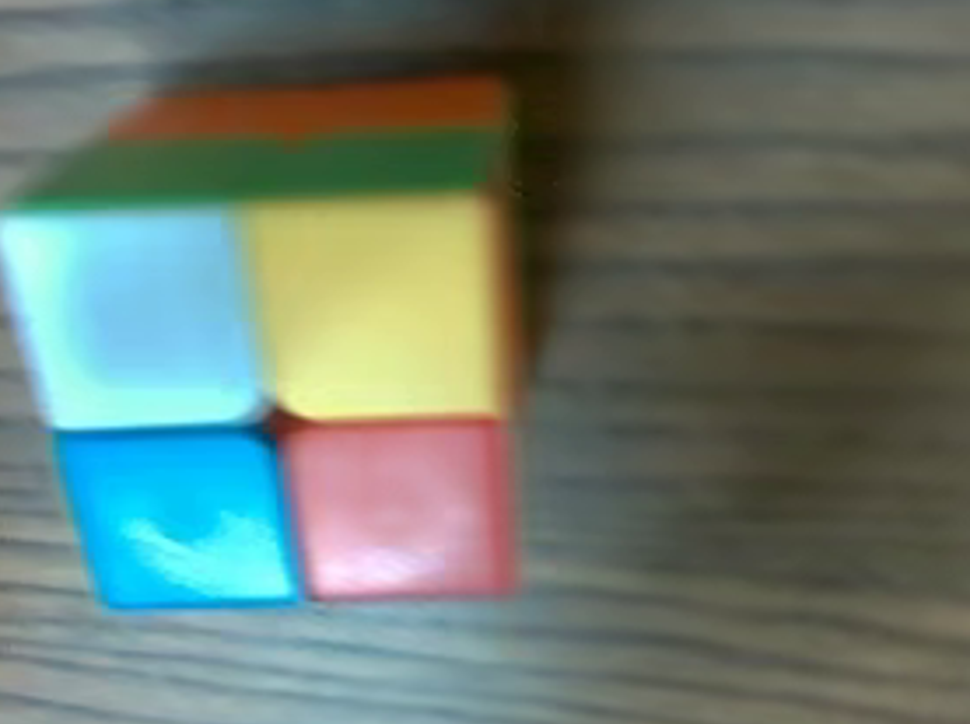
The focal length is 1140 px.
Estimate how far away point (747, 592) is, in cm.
19.2
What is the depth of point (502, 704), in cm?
20.4
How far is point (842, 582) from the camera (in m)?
0.191
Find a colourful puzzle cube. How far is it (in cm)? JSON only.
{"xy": [257, 271], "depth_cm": 11.2}
